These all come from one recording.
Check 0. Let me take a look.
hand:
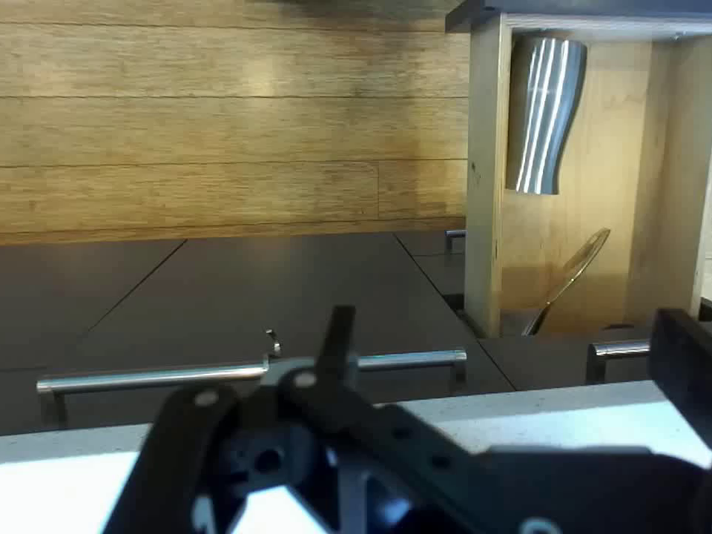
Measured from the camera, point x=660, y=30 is 58.6 centimetres away.
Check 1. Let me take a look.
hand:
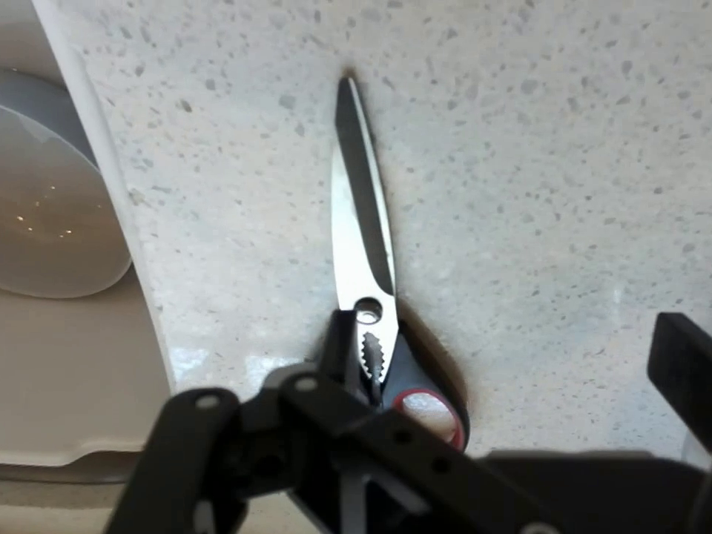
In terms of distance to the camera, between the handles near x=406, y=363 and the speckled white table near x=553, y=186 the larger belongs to the handles.
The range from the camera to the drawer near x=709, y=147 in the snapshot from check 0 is 60.7 centimetres.
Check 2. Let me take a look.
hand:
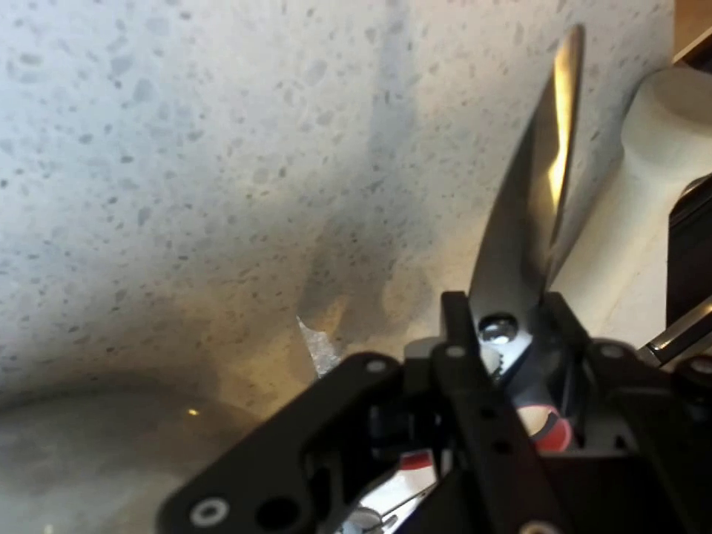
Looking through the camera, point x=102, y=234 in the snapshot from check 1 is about 47.3 centimetres away.
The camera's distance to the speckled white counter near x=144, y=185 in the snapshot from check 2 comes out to 13.5 centimetres.
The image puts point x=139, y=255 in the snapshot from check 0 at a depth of 112.3 centimetres.
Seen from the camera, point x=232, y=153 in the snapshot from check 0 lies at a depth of 127.2 centimetres.
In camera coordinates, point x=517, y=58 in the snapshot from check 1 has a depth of 15.8 centimetres.
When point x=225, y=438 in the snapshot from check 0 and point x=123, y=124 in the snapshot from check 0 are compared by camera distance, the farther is point x=123, y=124 in the snapshot from check 0.
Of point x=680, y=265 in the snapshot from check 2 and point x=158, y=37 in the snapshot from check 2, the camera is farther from point x=680, y=265 in the snapshot from check 2.
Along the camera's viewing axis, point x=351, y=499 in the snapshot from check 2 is 11.2 centimetres out.
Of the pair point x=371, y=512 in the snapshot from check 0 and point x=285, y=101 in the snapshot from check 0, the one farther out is point x=285, y=101 in the snapshot from check 0.
